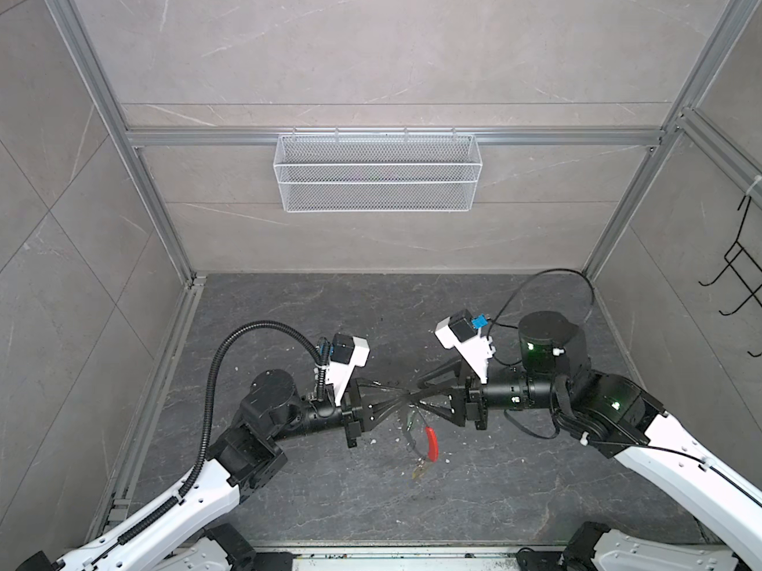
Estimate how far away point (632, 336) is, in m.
1.108
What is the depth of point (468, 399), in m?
0.529
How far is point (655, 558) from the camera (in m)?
0.562
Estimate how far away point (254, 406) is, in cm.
51.4
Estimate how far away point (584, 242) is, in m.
1.192
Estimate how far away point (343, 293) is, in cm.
119.5
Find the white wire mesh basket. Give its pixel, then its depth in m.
(308, 167), 0.919 m
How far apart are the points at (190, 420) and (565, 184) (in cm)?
105.2
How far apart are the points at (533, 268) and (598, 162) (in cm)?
34.1
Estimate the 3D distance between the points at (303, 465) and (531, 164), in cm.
85.6
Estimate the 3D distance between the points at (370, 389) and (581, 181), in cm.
80.5
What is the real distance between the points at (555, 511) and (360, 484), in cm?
38.5
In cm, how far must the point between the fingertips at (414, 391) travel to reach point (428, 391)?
4.3
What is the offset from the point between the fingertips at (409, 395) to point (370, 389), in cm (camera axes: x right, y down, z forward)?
-5.6, -1.3, -2.6
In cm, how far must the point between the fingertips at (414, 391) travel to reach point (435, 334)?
10.7
